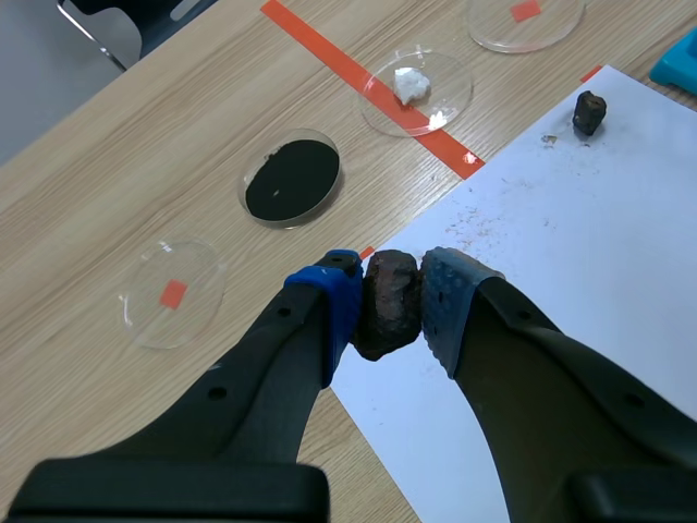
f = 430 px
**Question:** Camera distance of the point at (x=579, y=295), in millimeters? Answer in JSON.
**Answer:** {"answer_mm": 254}

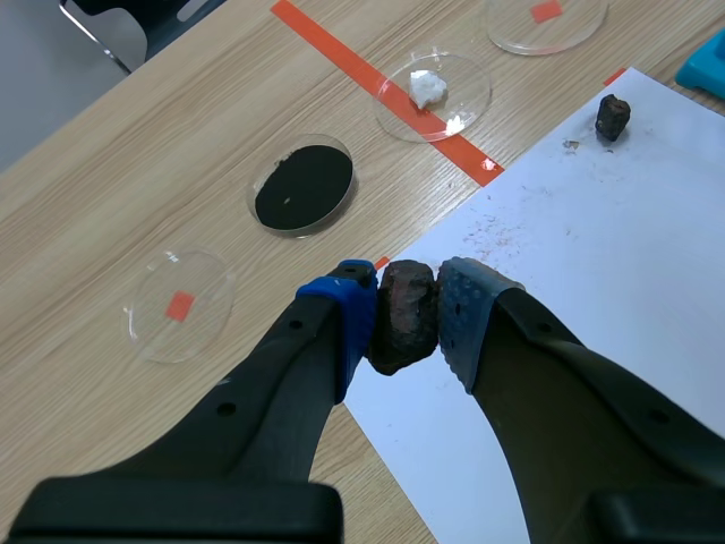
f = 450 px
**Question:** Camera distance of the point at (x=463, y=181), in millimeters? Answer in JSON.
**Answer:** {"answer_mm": 314}

